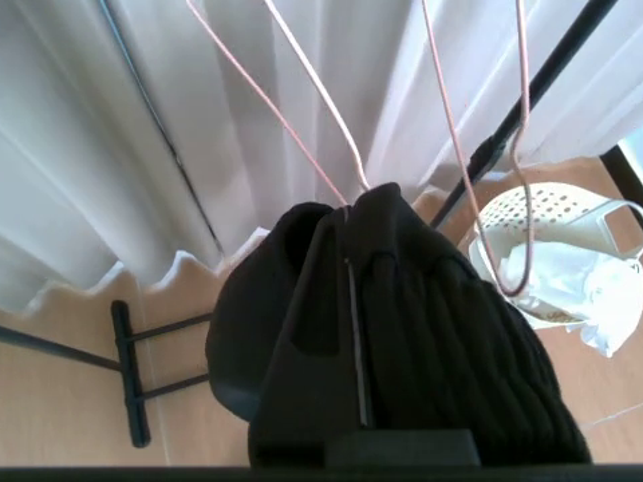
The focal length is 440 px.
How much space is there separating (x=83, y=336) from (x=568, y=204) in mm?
1417

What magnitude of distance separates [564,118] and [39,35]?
4.058ft

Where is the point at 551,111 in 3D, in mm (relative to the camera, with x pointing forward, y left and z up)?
(1153, -618, 349)

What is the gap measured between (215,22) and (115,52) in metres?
0.143

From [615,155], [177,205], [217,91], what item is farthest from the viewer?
[615,155]

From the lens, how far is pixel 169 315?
1.289 m

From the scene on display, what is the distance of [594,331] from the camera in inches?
41.28

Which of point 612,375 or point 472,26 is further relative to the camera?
point 612,375

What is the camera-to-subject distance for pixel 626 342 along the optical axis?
4.373 ft

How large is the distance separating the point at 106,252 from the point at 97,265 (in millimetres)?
59

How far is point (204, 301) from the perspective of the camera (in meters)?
1.311

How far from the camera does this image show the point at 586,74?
101.6cm

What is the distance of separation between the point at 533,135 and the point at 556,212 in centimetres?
23.9

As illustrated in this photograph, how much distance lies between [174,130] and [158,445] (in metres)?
0.860

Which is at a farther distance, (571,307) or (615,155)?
(615,155)

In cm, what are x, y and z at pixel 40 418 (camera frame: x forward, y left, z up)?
(115.5, 73.7, -46.7)

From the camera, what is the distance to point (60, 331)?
1.253 meters

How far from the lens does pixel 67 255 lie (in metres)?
1.046

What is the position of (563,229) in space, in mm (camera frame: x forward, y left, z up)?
(1258, -710, 34)

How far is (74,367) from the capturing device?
1219mm

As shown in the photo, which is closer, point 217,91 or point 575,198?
point 217,91

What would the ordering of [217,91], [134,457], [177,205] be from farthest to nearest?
[134,457] → [177,205] → [217,91]

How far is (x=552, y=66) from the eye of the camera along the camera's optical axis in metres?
0.430
